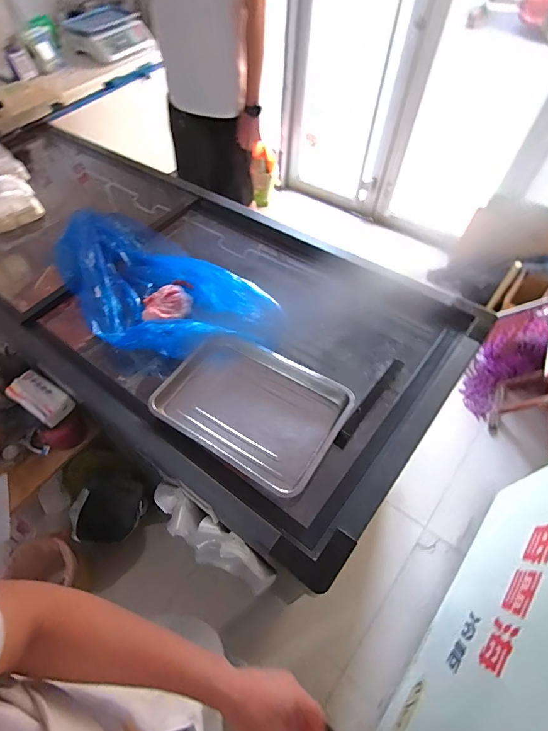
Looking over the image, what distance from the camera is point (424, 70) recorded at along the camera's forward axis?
2369 millimetres

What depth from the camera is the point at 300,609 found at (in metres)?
1.279

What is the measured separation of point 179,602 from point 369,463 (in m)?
1.024

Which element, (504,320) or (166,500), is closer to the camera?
(166,500)

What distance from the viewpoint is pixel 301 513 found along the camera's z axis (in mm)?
746

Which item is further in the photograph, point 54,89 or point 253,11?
point 54,89

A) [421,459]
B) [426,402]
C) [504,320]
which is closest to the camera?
[426,402]

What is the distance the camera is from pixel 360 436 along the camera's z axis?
84.5 centimetres

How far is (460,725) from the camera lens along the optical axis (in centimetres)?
85.5

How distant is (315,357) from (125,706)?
0.800m

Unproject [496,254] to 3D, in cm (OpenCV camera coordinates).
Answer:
(130.7, -63.6, 245.7)

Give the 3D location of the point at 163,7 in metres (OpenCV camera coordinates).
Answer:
(-0.406, -1.255, 1.433)

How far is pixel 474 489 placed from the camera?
184.0cm

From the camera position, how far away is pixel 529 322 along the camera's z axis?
1962 mm

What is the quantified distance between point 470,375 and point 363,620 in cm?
136.7

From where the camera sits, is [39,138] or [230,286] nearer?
[230,286]

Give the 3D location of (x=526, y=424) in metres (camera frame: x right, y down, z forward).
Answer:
(1.179, 0.300, 1.869)

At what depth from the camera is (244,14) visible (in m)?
1.439

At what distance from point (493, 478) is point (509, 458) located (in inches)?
4.65

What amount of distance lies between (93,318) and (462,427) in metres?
1.833

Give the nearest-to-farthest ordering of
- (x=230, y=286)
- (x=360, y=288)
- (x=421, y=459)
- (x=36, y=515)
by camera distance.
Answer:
1. (x=230, y=286)
2. (x=360, y=288)
3. (x=36, y=515)
4. (x=421, y=459)

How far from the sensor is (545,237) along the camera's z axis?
227.0 cm

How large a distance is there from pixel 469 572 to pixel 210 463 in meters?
1.182
